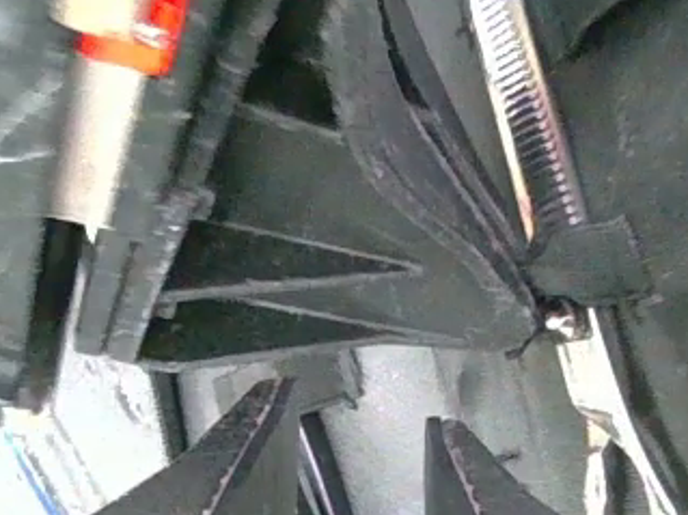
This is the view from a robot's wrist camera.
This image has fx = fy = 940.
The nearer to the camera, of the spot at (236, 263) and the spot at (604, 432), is the spot at (236, 263).
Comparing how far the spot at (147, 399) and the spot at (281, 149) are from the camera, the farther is the spot at (147, 399).
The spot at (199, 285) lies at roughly 6 in from the camera.
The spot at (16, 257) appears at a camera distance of 4 in.
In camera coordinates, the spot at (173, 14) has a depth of 3 in.
